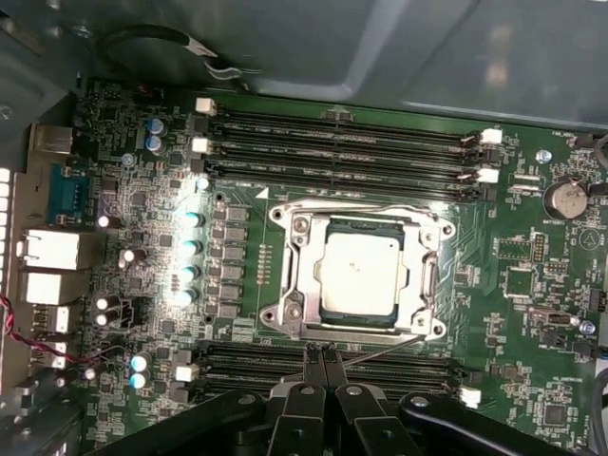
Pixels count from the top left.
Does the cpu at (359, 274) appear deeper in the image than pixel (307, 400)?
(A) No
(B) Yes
B
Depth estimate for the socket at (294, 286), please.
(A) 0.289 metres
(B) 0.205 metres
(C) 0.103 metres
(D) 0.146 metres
B
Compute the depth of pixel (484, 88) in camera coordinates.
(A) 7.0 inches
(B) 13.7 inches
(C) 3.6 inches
A
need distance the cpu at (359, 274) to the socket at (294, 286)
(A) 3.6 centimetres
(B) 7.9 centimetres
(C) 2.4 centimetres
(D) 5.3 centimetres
A
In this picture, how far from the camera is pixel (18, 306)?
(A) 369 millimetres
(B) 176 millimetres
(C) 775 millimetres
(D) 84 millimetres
B
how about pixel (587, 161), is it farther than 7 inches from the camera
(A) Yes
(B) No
A
